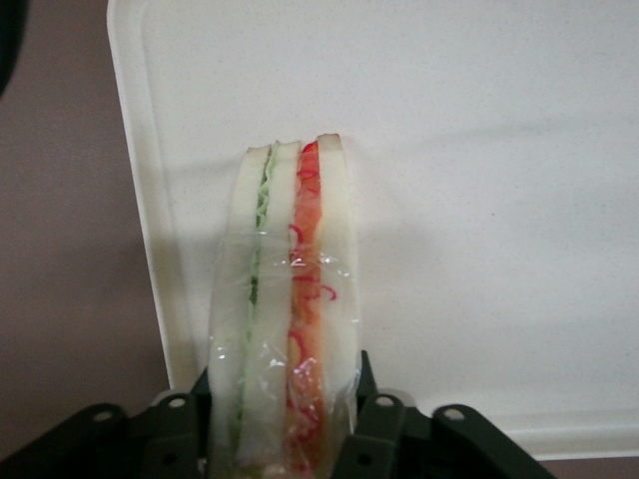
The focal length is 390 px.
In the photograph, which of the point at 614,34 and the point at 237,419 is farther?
the point at 614,34

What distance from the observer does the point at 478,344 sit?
0.20 meters

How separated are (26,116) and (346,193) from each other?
0.18 meters

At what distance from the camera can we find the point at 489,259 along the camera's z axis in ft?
0.65

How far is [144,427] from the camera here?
0.11m

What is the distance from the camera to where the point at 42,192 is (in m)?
0.21

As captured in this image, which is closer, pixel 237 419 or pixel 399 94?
pixel 237 419

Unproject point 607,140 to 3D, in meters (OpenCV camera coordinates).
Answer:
(0.138, -0.051, 0.186)

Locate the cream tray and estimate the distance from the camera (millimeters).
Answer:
(480,150), 190 millimeters

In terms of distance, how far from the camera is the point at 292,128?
19.3 cm

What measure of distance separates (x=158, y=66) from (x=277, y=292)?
137mm

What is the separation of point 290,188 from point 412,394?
13.3cm

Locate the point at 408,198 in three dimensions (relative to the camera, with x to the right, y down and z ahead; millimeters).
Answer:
(44, -24, 195)

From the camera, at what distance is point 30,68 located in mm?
199

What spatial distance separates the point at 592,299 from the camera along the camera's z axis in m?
0.20

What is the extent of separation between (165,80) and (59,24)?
61 mm

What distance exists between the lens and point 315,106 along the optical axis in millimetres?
191

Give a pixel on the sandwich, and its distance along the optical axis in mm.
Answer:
[290,299], 133 mm

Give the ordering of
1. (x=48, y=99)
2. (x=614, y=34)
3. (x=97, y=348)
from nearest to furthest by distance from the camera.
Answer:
(x=614, y=34), (x=48, y=99), (x=97, y=348)
